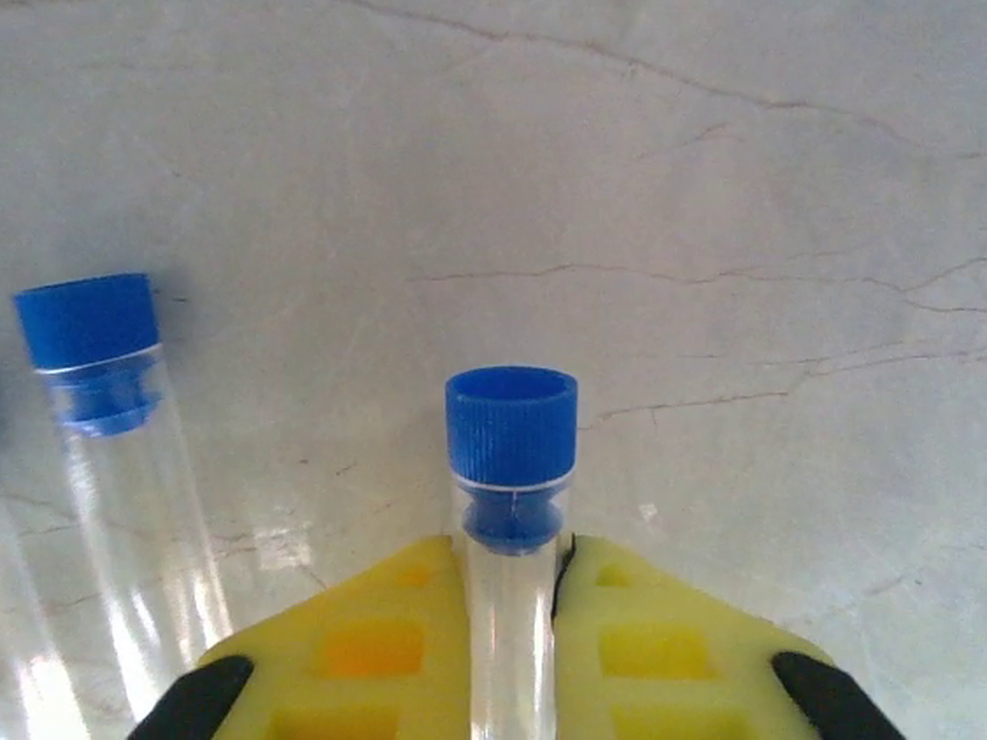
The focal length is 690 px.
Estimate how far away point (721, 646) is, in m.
0.07
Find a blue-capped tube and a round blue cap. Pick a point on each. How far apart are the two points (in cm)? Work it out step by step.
Blue-capped tube: pixel (512, 414), depth ≈ 7.5 cm
Round blue cap: pixel (92, 320), depth ≈ 8.7 cm
Gap across the image ≈ 5.4 cm
Depth gap = 8.7 − 7.5 = 1.2 cm
Distance = √(gap across the image² + depth gap²) = √(5.4² + 1.2²) = 5.5 cm
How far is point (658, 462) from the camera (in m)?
0.11
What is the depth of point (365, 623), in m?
0.07
